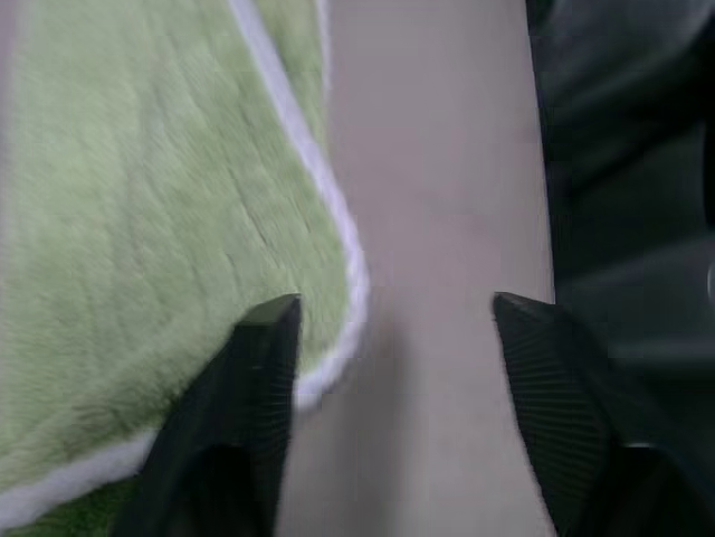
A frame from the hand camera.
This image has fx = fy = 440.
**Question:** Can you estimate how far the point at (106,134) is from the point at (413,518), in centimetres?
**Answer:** about 16.5 centimetres

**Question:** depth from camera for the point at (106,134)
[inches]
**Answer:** about 6.3 inches

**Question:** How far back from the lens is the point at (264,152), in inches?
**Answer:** about 6.1 inches

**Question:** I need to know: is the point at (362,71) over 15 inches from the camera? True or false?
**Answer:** false

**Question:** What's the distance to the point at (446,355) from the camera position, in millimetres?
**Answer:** about 138 millimetres

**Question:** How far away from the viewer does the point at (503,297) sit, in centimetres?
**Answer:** about 10.5 centimetres

